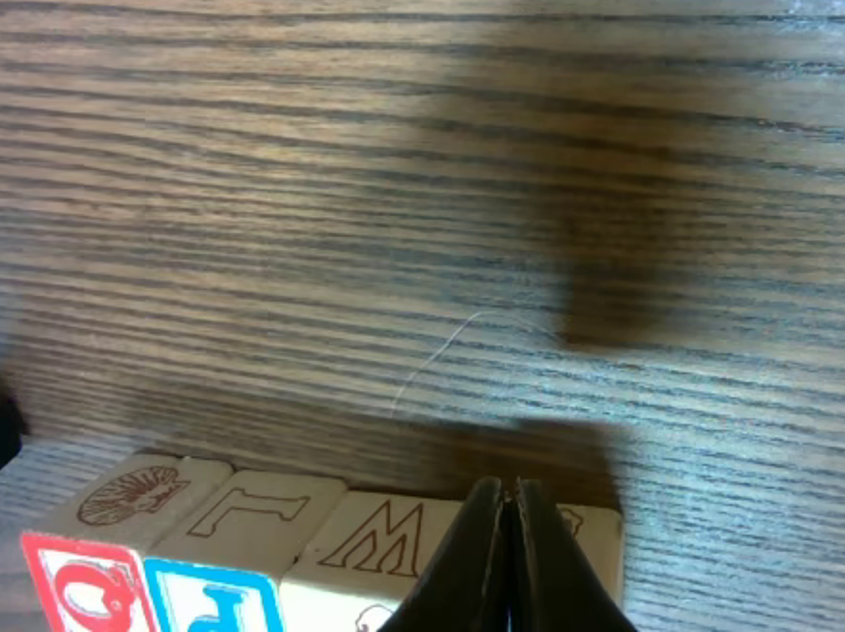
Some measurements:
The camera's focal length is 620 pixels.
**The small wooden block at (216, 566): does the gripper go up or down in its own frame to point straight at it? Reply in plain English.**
You'd move down.

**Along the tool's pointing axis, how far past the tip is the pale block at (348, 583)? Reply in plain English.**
0.007 m forward.

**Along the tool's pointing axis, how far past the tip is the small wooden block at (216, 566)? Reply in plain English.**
0.011 m forward.

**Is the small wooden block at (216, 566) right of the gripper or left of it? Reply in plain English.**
From what I can see, left.

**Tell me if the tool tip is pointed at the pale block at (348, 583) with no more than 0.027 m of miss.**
no

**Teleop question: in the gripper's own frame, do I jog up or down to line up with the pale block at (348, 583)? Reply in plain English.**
Go down.

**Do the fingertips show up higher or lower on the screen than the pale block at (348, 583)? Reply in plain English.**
The fingertips are higher in the shot.

